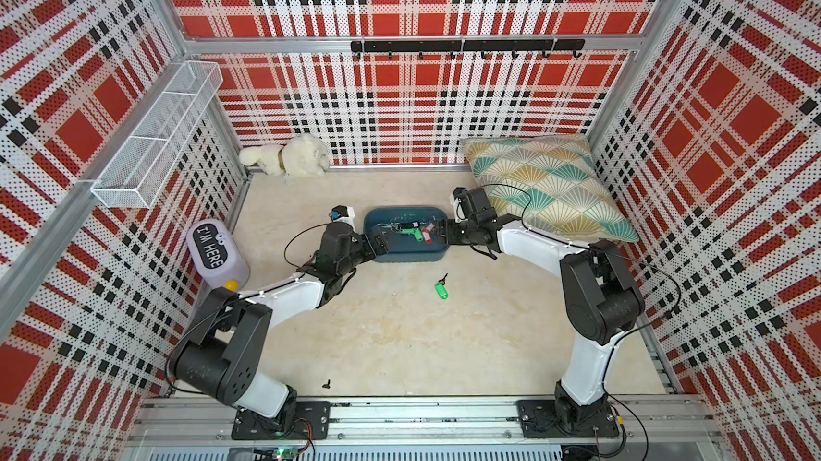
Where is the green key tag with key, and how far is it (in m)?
(439, 286), 0.954 m
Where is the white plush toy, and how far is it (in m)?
(303, 156), 1.141 m
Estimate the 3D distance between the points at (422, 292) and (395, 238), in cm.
18.7
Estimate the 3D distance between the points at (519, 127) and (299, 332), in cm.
92.2
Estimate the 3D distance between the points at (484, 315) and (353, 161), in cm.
70.2
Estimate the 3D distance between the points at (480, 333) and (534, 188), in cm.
41.4
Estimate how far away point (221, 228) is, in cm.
95.5
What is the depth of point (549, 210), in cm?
94.5
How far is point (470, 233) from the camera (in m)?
0.81
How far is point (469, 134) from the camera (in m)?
1.20
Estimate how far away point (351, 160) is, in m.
1.29
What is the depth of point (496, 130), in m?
1.19
